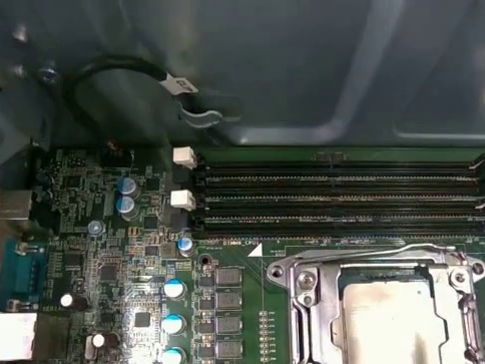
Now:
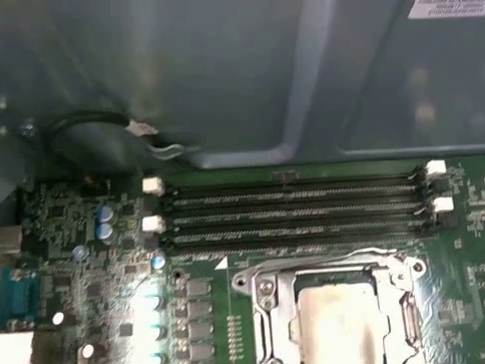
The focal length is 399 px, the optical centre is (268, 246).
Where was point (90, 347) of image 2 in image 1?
[101, 336]
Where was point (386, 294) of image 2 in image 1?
[443, 296]
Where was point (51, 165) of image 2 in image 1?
[71, 126]
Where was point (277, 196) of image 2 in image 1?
[321, 178]
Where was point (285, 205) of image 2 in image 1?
[330, 188]
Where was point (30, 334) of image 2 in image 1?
[33, 316]
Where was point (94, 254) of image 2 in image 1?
[111, 231]
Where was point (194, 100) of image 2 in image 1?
[245, 52]
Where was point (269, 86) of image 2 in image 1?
[335, 39]
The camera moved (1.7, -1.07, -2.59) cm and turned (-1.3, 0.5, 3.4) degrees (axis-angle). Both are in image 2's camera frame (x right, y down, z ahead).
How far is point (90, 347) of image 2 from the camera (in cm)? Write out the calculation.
Same point in image 1: (101, 336)
Lens distortion: small
With the camera's turn undone = (101, 336) rotated by (1.3, -0.5, -3.4) degrees = (103, 337)
Disparity in x = 103 - 90 = 13 px
Pixels from centre = 103 - 268 = -165 px
Depth = (focal length × move right - pixels from centre × move ahead) / disparity = (399 × 1.7 - (-165) × (-2.59)) / 13 = (678.3 - 427.35) / 13 = 250.95 / 13 = 19.3 cm
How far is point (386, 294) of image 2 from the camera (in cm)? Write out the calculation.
Same point in image 1: (443, 296)
Lens distortion: small
With the camera's turn undone = (443, 296) rotated by (1.3, -0.5, -3.4) degrees = (441, 276)
Disparity in x = 441 - 386 = 55 px
Pixels from centre = 441 - 268 = 173 px
Depth = (focal length × move right - pixels from centre × move ahead) / disparity = (399 × 1.7 - 173 × (-2.59)) / 55 = (678.3 - (-448.07)) / 55 = 1126.37 / 55 = 20.5 cm
